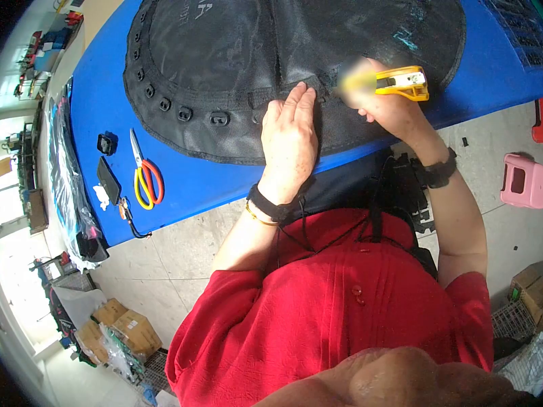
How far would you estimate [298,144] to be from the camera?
261mm

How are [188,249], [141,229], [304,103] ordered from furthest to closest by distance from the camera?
1. [188,249]
2. [141,229]
3. [304,103]

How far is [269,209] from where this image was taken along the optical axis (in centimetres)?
31.4

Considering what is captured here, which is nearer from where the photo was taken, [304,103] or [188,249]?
[304,103]

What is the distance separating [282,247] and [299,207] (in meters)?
0.09

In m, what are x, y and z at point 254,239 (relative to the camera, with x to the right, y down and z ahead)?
(-0.028, 0.058, 0.329)

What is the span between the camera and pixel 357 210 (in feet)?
1.24

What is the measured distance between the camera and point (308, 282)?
21.3 cm

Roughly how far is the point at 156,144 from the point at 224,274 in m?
0.32

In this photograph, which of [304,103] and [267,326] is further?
[304,103]

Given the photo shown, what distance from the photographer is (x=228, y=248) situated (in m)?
0.35

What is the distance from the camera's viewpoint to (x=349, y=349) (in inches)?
6.10

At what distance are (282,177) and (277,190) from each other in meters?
0.02

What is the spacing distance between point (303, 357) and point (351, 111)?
0.33m

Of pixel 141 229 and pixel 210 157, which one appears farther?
pixel 141 229

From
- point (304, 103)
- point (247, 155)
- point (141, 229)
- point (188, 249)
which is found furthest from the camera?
point (188, 249)

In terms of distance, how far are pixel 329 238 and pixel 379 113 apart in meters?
0.24

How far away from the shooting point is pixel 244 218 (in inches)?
13.21

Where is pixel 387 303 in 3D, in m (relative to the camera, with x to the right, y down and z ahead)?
(0.128, 0.115, 0.188)

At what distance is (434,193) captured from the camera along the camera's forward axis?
0.24 metres

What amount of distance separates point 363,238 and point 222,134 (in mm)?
309

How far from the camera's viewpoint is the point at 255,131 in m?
0.32

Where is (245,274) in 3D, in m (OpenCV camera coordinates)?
(-0.043, 0.118, 0.332)
